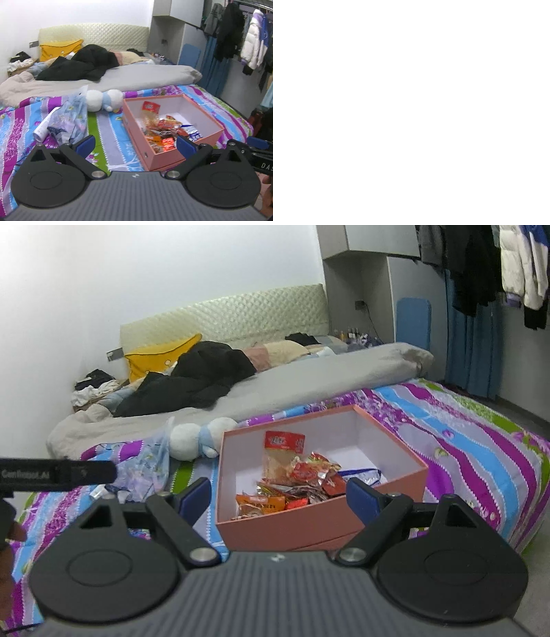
Input: How far is the white tube at (44,127) from where the picture was taken?
[A] 41.8 cm
[B] 14.4 cm
[C] 24.6 cm
[D] 71.1 cm
Output: A
Input: Measure how much further back point (41,86) is relative to the pink cardboard box at (142,136).
[A] 26.9 cm
[B] 9.7 cm
[C] 19.2 cm
[D] 13.6 cm
Output: A
Input: How long would a straight line from the pink cardboard box at (142,136) to the grey duvet at (119,78) be?
[A] 123.4 cm
[B] 60.4 cm
Output: B
Input: Estimate depth: the grey duvet at (119,78).
[A] 89.0 cm
[B] 54.7 cm
Output: A
Input: 270 cm — is point (83,15) closer than that to the camera?
[A] Yes
[B] No
Output: A
Input: Is point (45,153) set back farther from the camera than point (126,46)?
[A] No
[B] Yes
Output: A
Input: Estimate the distance from the camera to point (61,138).
[A] 38.2 cm
[B] 25.1 cm
Output: A
